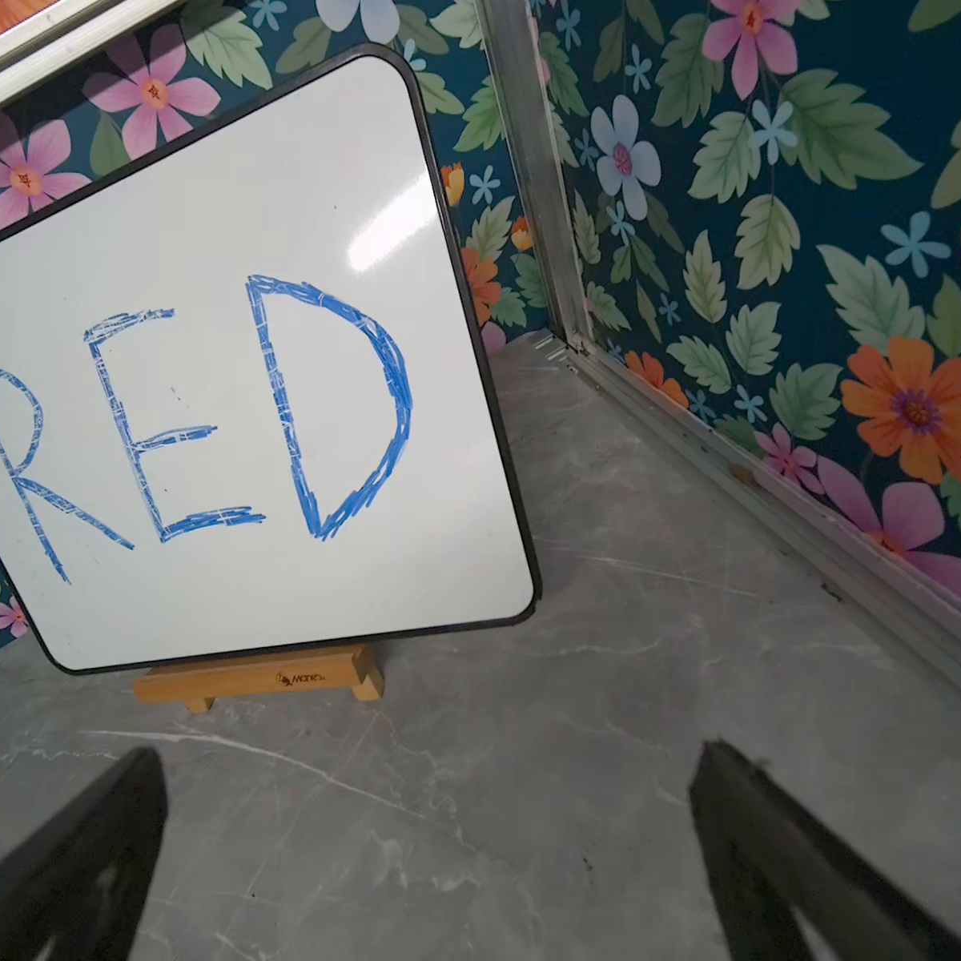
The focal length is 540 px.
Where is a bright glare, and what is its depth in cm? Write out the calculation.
Position in the image: (408, 211)
Opposite edges: (348, 260), (431, 195)
Size in the image = sqrt((431 - 348)**2 + (260 - 195)**2) = 105 px
True size ~ 5.1 cm
Depth = focal length * true size / size in the image = 540 * 5.1 / 105 = 26.2 cm
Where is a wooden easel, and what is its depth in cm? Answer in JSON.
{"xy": [318, 669], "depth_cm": 35.4}
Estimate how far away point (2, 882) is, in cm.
6.9
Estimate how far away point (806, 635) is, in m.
0.311
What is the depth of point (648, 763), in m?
0.298
